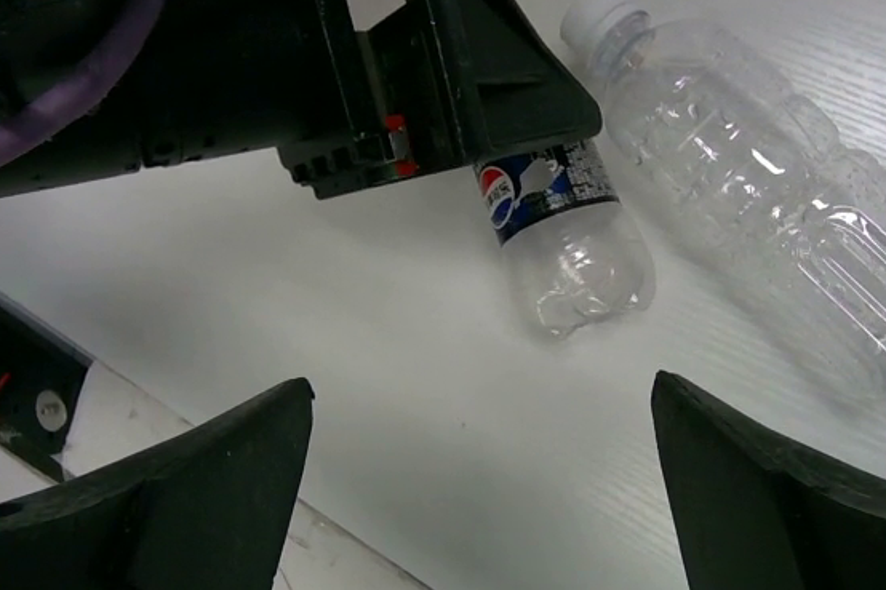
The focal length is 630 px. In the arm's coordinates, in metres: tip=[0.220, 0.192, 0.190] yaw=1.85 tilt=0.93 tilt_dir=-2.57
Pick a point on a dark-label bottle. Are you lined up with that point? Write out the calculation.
Dark-label bottle: at (568, 231)
Spot straight below the gripper: (620, 346)
Error right in the picture ~ -0.007 m
Error up in the picture ~ 0.049 m
Picture right, in the arm's axes = (cos(yaw), sin(yaw)) = (cos(1.85), sin(1.85)) = (-0.276, 0.961)
Picture up, in the arm's axes = (-sin(yaw), cos(yaw)) = (-0.961, -0.276)
Move = error right * picture right + error up * picture up = -0.007 * (-0.276, 0.961) + 0.049 * (-0.961, -0.276) = (-0.045, -0.020) m
Target = tip + move = (0.220, 0.192) + (-0.045, -0.020) = (0.175, 0.172) m
Distance to move = sqrt((-0.045)**2 + (-0.020)**2) = 0.049 m
Lined up (within 0.02 m)? 0.049 >= 0.02, so no
